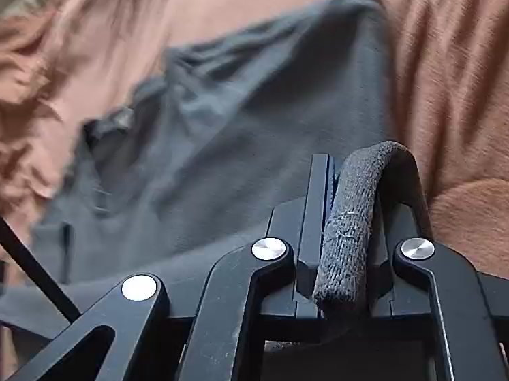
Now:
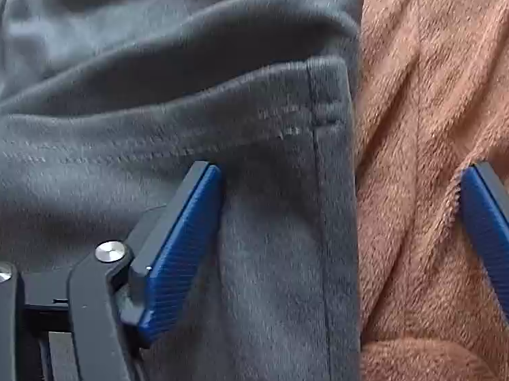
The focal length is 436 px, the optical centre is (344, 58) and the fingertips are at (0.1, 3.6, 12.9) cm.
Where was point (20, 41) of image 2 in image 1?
[195, 113]
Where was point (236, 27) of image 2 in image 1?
[313, 38]
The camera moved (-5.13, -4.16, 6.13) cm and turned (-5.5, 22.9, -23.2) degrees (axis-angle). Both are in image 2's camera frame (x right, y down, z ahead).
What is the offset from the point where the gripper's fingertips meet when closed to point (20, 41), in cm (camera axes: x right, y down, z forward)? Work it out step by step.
Same point in image 1: (195, 113)
Lens distortion: noticeable, but triangulation still works here
Without the rotation = (195, 113) rotated by (5.5, -22.9, 23.2) degrees = (-44, -41)
Shift in y = -41 - 41 = -82 px
Pixels from centre = -41 - 58 = -99 px
Depth = (focal length * move down - pixels from centre * move ahead) / shift = (436 * (-4.16) - (-99) * 6.13) / (-82) = (-1813.76 - (-606.87)) / (-82) = -1206.89 / (-82) = 14.7 cm
Right of the camera: about -13.8 cm
Down from the camera: about -0.7 cm
Offset = (right, down, depth) - fingertips = (-13.8, -0.7, 14.7) - (0.1, 3.6, 12.9) = (-13.9, -4.3, 1.8) cm
Would the fingertips close on that exact spot? no
